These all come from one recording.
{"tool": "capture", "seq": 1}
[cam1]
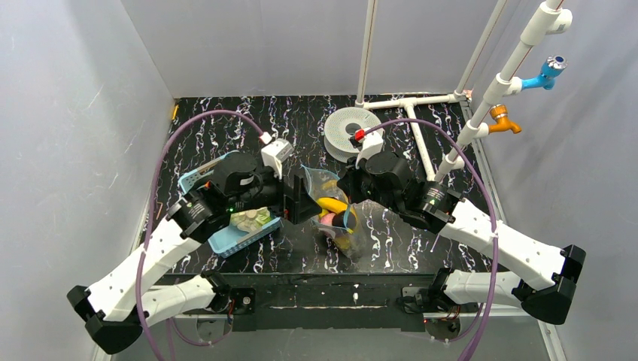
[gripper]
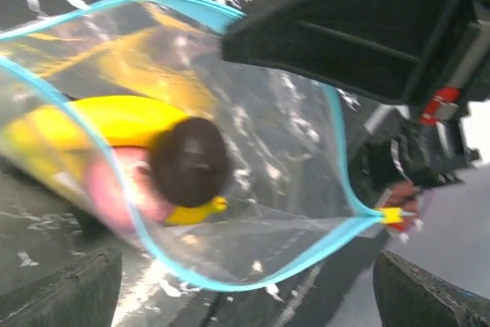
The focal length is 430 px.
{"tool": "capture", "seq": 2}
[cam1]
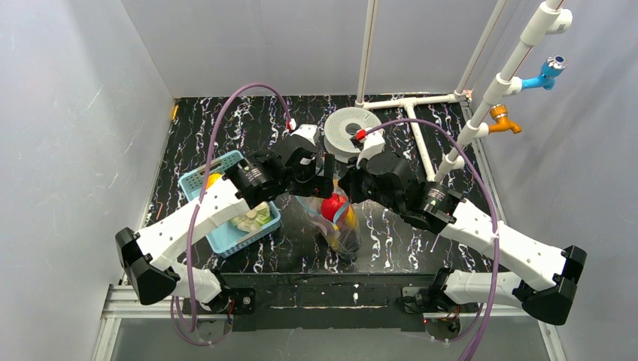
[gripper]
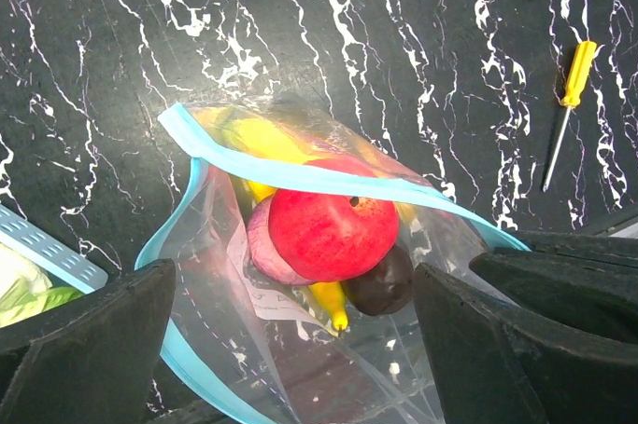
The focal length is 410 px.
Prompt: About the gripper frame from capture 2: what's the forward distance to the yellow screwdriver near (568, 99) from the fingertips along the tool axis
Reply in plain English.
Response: Around 11.8 in to go.

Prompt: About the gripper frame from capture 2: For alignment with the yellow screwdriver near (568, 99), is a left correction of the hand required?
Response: no

